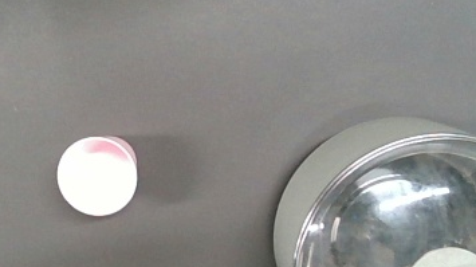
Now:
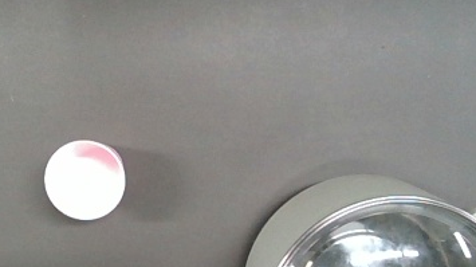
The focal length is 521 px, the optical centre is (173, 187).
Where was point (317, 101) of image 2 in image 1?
[318, 52]
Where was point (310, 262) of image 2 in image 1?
[337, 217]
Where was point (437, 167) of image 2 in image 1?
[456, 96]
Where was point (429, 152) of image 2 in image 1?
[445, 82]
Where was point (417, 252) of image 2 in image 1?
[448, 189]
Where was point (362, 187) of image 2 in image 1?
[377, 132]
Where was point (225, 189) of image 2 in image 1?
[241, 159]
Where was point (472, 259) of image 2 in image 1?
out of view
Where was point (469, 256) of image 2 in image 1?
out of view
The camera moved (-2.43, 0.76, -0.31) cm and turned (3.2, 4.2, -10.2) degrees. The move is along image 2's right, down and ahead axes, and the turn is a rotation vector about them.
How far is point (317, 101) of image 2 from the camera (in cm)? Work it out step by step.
Same point in image 1: (318, 52)
Lens distortion: small
Without the rotation = (318, 52) rotated by (-3.2, -4.2, 10.2) degrees = (295, 108)
Shift in x = 295 - 317 = -22 px
Pixels from centre = 295 - 173 = 122 px
Depth = (focal length * move right - pixels from centre * move ahead) / shift = (521 * (-2.43) - 122 * (-0.31)) / (-22) = (-1266.03 - (-37.82)) / (-22) = -1228.21 / (-22) = 55.8 cm
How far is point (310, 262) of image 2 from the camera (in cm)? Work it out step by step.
Same point in image 1: (337, 217)
Lens distortion: small
Without the rotation = (337, 217) rotated by (-3.2, -4.2, 10.2) degrees = (287, 270)
Shift in x = 287 - 310 = -23 px
Pixels from centre = 287 - 173 = 114 px
Depth = (focal length * move right - pixels from centre * move ahead) / shift = (521 * (-2.43) - 114 * (-0.31)) / (-23) = (-1266.03 - (-35.34)) / (-23) = -1230.69 / (-23) = 53.5 cm
